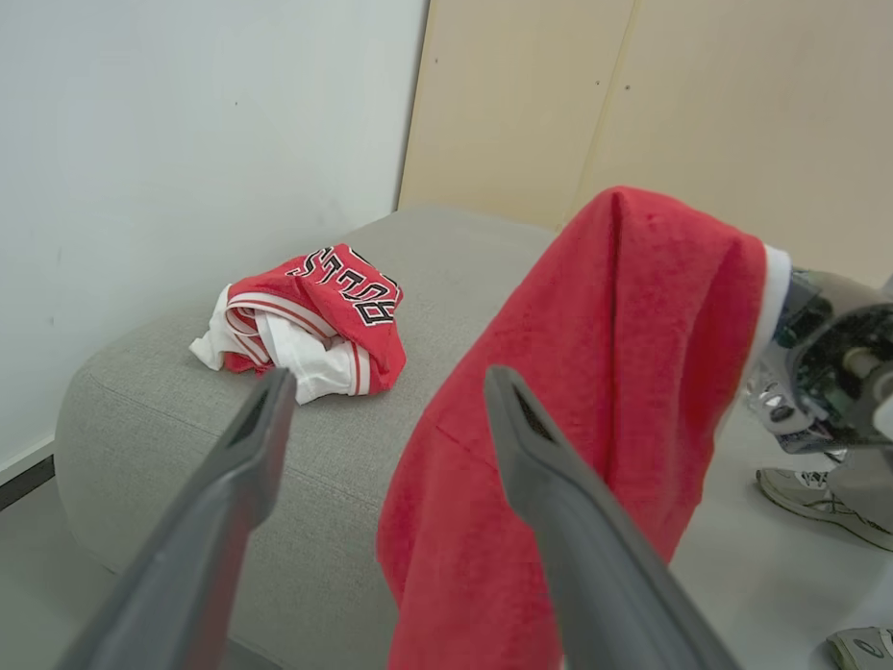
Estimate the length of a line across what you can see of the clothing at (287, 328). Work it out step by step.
Physical size ≈ 20.1 cm
Edge pixels: (192, 342), (394, 313)
Size in pixels = √((394 - 192)² + (342 - 313)²) = 204 px
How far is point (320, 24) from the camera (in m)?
0.993
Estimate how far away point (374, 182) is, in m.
1.498
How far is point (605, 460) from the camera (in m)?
0.183
